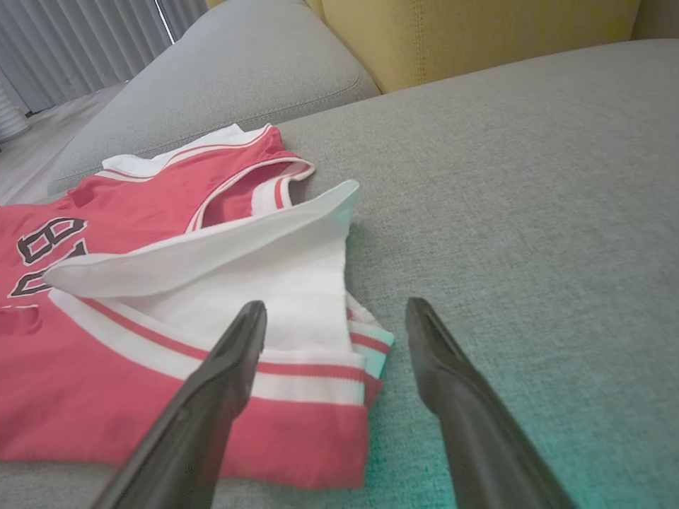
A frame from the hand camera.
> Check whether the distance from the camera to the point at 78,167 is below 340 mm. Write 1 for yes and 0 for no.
0
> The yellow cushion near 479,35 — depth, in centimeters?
Somewhere near 42.7 cm.
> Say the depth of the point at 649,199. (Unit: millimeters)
It's 151 mm away.
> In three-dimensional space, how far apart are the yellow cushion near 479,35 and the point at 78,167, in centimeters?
It's about 57.6 cm.
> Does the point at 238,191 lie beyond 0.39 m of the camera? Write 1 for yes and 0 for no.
0
